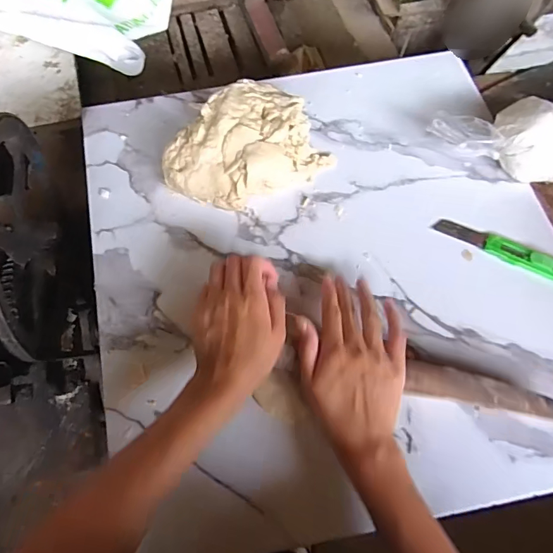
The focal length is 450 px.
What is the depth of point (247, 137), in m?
0.46
